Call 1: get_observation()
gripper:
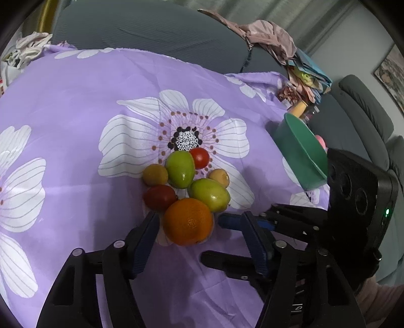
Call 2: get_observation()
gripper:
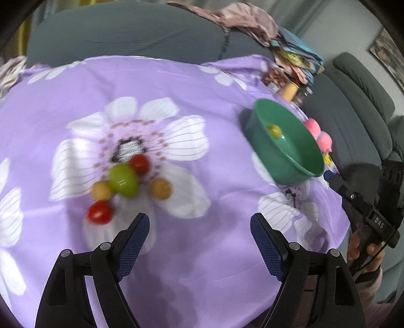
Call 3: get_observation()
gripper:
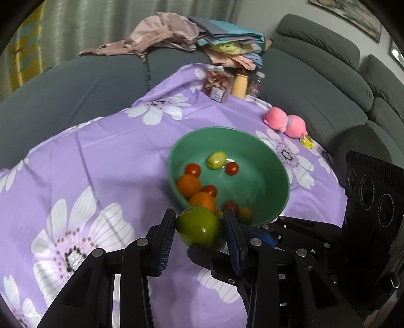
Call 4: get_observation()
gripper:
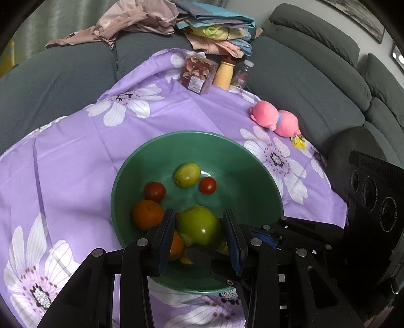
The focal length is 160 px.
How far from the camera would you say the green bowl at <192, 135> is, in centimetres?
22.0 centimeters
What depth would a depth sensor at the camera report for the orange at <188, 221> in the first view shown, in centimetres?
11.9 centimeters
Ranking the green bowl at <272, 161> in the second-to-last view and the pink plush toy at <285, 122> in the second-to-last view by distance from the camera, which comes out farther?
the pink plush toy
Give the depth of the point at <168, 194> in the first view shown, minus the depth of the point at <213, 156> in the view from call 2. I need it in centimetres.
-9.6 centimeters
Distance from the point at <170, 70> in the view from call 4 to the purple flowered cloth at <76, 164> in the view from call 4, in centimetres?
40.5 centimeters
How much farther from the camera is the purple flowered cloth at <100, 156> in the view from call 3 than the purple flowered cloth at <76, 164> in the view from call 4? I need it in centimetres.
8.0 centimeters
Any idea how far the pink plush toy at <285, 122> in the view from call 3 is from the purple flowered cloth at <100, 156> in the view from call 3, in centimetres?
58.9 centimeters
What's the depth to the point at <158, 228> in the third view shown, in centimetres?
9.2 centimeters
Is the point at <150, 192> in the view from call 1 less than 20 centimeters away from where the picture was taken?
yes
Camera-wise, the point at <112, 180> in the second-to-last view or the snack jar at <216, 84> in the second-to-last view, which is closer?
the point at <112, 180> in the second-to-last view
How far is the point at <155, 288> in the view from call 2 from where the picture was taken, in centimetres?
12.6 centimeters
